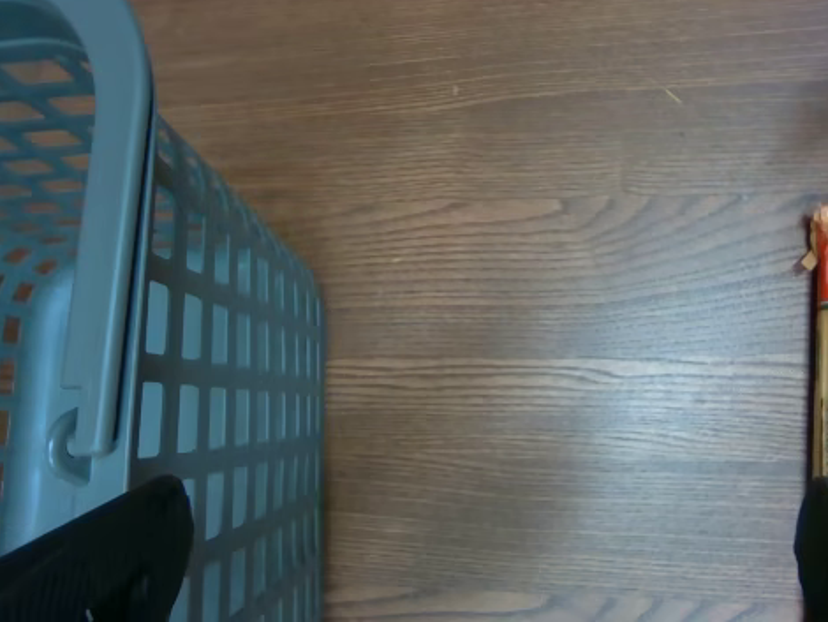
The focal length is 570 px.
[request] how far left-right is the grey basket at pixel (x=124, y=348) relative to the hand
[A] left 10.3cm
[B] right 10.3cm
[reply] A
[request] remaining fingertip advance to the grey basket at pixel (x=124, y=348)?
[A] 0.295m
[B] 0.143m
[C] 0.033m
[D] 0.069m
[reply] D
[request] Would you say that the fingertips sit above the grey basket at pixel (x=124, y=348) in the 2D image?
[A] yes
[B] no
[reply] B
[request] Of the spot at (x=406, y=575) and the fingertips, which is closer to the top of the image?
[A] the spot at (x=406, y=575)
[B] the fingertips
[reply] B
